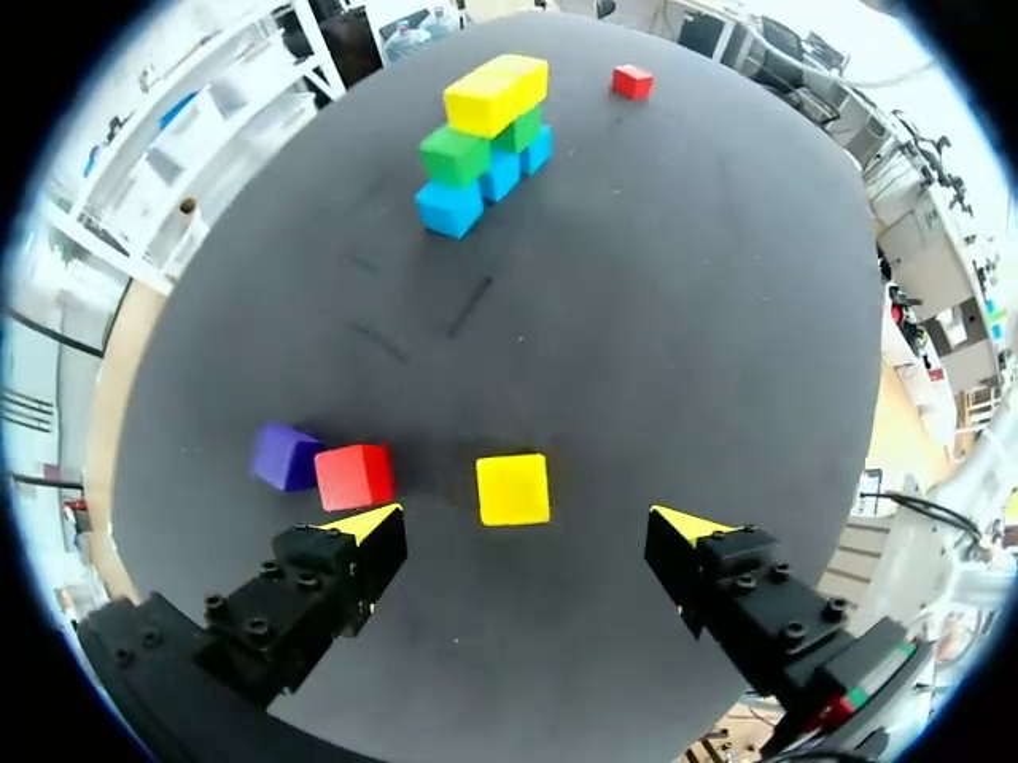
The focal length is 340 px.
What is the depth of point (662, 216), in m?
0.203
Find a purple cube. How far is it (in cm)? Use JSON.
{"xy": [288, 455], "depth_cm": 14.3}
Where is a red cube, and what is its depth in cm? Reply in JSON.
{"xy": [353, 474], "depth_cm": 14.2}
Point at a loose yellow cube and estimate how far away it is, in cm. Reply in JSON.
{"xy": [512, 488], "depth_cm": 14.0}
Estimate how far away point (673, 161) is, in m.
0.217
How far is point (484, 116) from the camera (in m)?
0.133
